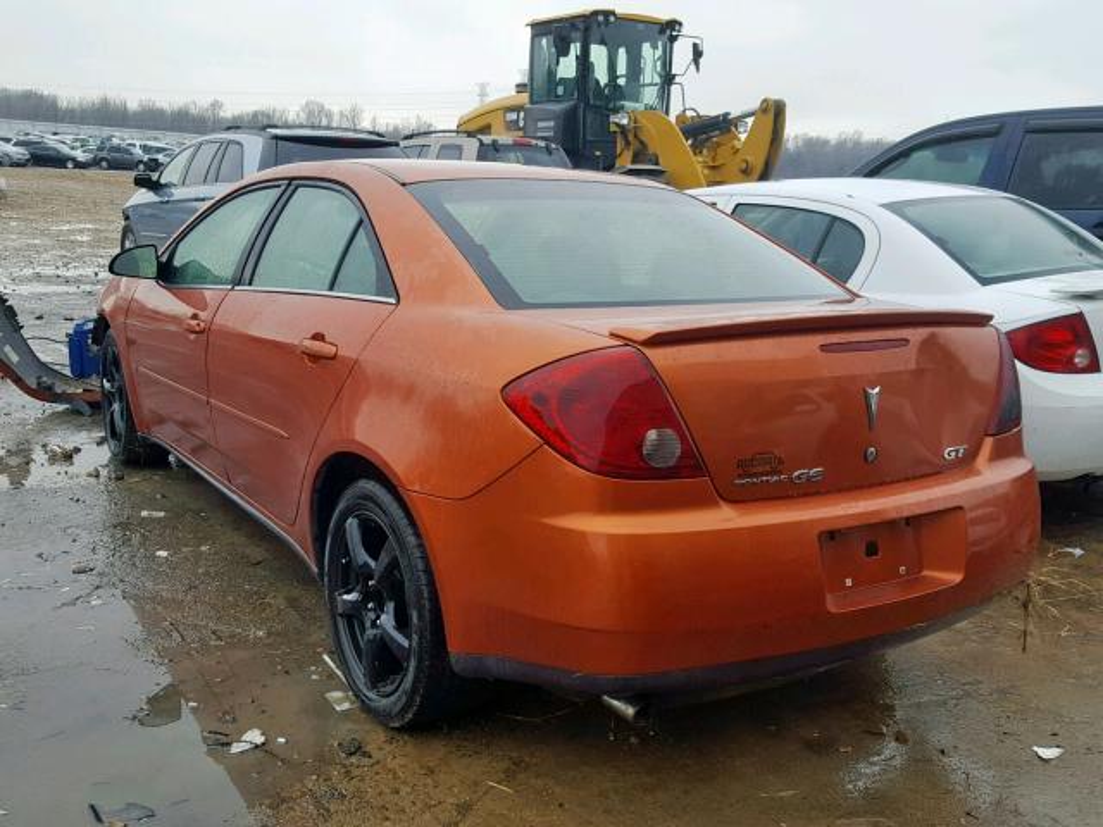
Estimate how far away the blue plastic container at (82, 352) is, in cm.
676.6
